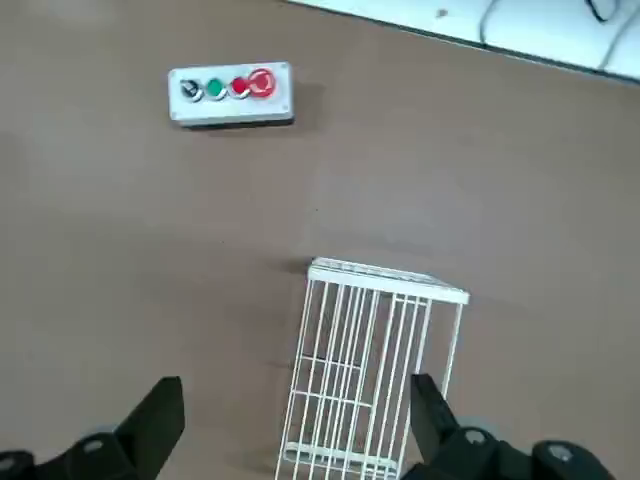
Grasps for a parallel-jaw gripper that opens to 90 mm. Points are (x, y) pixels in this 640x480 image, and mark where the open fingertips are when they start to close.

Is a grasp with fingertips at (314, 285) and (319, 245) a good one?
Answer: No

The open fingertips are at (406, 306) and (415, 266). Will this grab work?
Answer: Yes

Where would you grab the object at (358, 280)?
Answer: [[382, 297], [387, 267]]

